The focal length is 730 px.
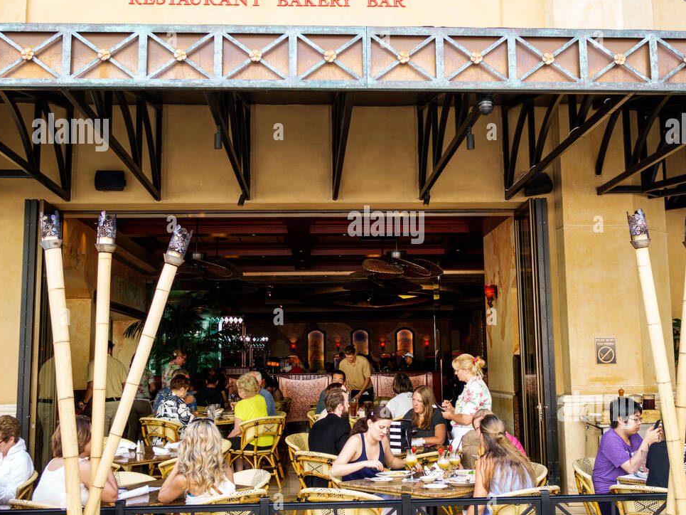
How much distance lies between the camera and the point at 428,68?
542 centimetres

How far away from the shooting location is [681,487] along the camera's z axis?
3.21m

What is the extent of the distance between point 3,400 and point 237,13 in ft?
15.6

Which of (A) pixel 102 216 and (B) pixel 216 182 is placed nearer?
(A) pixel 102 216

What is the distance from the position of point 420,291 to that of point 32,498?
11327mm

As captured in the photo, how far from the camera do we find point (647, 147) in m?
8.14

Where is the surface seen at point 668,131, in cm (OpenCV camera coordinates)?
(316, -122, 697)

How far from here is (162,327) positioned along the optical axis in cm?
1382

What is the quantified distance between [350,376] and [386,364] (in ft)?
28.9

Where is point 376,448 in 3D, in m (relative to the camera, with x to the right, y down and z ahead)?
(0.25, 1.39, 5.34)

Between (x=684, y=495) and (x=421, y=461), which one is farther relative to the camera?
(x=421, y=461)

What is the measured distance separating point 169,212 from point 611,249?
497cm

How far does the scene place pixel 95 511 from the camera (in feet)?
10.7

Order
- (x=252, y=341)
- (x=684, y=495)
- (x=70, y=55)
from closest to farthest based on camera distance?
(x=684, y=495)
(x=70, y=55)
(x=252, y=341)

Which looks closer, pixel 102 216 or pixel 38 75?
pixel 102 216

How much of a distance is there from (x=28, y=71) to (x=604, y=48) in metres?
4.20

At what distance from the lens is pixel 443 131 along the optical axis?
7.35m

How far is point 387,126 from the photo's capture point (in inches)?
329

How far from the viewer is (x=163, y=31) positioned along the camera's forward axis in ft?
17.5

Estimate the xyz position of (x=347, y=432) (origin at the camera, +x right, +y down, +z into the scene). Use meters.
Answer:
(0.04, 1.53, 6.47)

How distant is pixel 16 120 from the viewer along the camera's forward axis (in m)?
6.59

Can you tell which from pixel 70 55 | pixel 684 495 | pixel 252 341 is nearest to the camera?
pixel 684 495

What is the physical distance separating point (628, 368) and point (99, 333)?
620 centimetres
